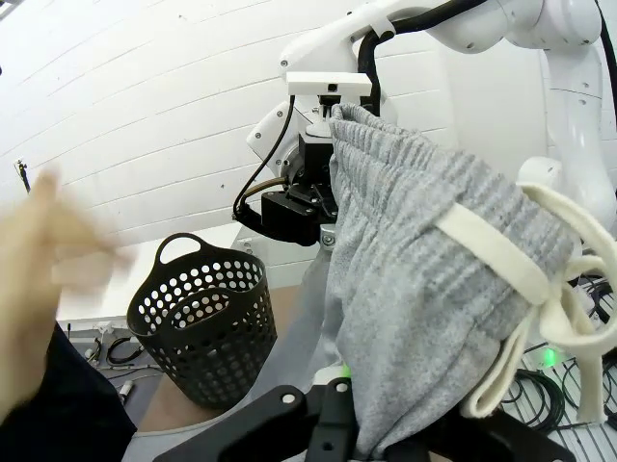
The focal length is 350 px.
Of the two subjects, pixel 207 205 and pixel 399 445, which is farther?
pixel 207 205

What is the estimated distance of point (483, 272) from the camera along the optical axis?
0.068 meters

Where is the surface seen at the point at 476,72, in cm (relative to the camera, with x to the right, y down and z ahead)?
(79.5, -76.9, 138.5)

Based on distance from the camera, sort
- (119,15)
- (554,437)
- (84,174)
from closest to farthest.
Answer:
(554,437) < (119,15) < (84,174)

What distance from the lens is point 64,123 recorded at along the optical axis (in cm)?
155.9

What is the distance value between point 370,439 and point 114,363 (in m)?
2.405

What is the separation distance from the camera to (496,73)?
136.8 centimetres

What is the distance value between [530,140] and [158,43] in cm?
191.8

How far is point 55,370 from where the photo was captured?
1.307 feet

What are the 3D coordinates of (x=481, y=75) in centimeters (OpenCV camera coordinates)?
(82.1, -75.8, 138.7)

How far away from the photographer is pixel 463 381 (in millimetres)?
69

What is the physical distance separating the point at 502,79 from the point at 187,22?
1.535 m

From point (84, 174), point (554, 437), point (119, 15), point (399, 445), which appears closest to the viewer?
point (399, 445)

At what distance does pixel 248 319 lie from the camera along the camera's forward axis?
0.485m

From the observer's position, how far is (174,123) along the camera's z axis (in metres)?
1.561

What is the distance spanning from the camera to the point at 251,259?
570 mm

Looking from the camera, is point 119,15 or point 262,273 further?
point 119,15

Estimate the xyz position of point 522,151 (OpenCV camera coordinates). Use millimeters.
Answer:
(1089, -428, 1507)

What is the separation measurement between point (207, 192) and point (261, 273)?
124.9 cm

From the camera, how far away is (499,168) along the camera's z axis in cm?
156.1

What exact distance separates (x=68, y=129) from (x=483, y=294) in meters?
2.131

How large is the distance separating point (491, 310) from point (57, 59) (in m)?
2.207

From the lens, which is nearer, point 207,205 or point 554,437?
point 554,437
